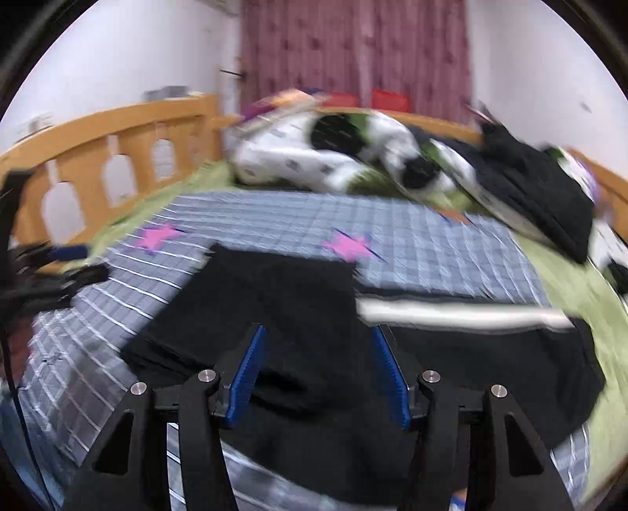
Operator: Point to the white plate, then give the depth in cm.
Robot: I can't find the white plate in this picture.
Operator: Give a pixel on the spotted white quilt, and its distance along the optical axis in cm.
Robot: (314, 157), 59.9 centimetres
